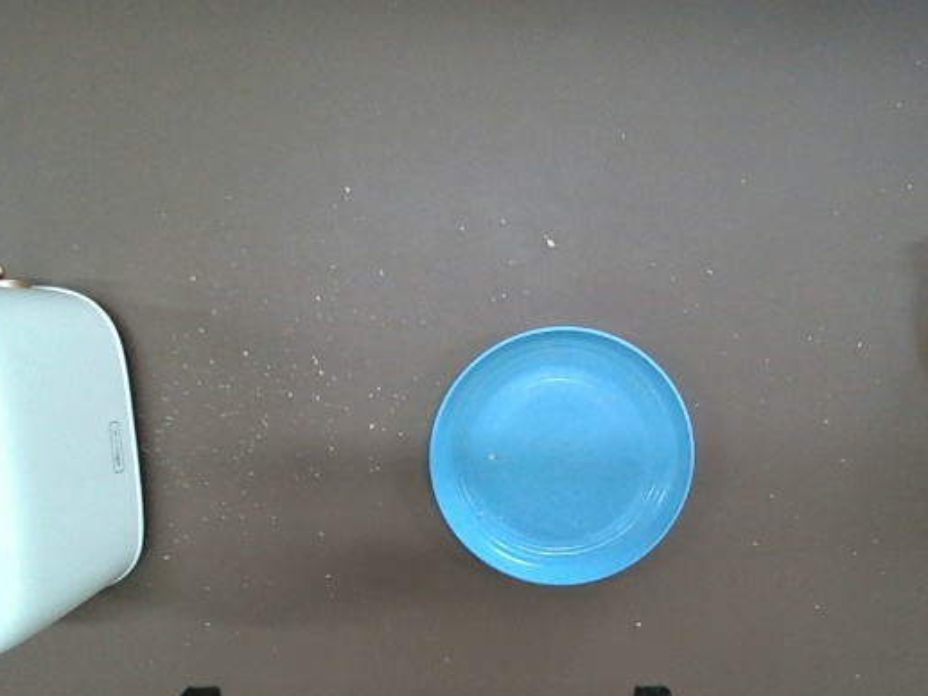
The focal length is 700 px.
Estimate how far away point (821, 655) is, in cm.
57.6
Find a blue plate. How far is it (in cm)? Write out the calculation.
Position in the image: (562, 449)
Endpoints: (469, 548), (655, 363)
Size in the image = √((655 − 469)² + (548 − 363)²) = 262 px
Actual size ≈ 19.7 cm
Depth = focal length × actual size / size in the image = 700 × 19.7 / 262 = 52.6 cm
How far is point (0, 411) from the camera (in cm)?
38.4
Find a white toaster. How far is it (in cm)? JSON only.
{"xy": [20, 521], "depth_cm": 39.5}
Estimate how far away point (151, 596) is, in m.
0.564
